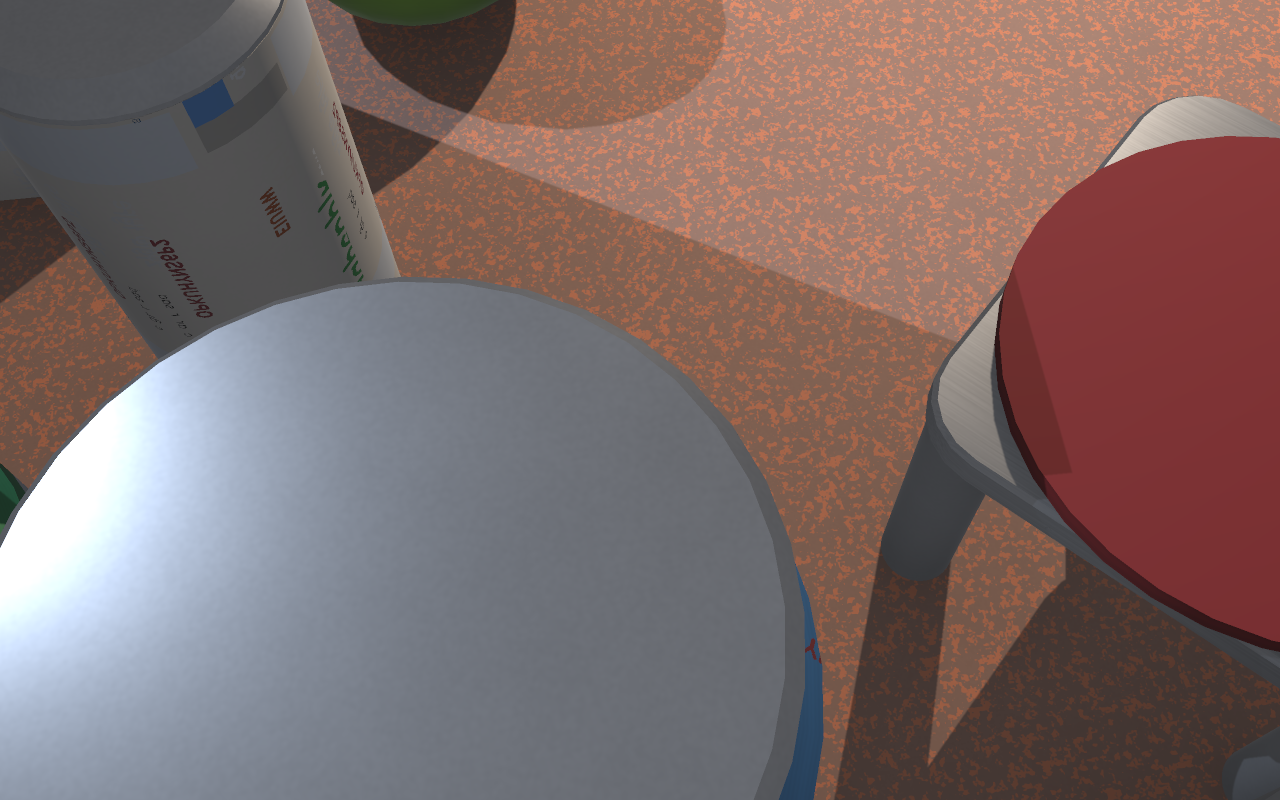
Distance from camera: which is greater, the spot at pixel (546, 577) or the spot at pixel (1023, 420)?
the spot at pixel (1023, 420)

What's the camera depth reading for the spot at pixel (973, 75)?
34.8 cm

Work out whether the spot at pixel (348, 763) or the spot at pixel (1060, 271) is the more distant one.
the spot at pixel (1060, 271)

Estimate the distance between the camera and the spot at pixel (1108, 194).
24.0 cm

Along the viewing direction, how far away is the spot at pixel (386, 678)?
11.5 cm

